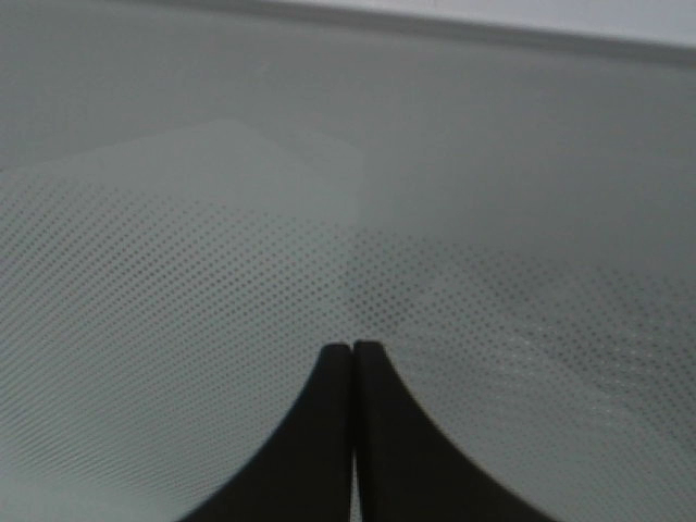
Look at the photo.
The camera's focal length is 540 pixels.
measured depth of the surface at (386, 467) (cm): 7.3
the surface at (385, 464) distance from viewpoint (cm): 7.3
sensor-to-surface at (53, 475) distance (cm): 25.9
the surface at (502, 498) distance to camera (cm): 6.5
nearest pick (the surface at (58, 473), the surface at (245, 482)): surface at (245, 482)
the surface at (300, 447) depth (cm): 7.8
distance between the surface at (245, 482) and the surface at (502, 498) (cm): 3.2
distance from the surface at (53, 475) to the surface at (386, 467) (cm): 25.0
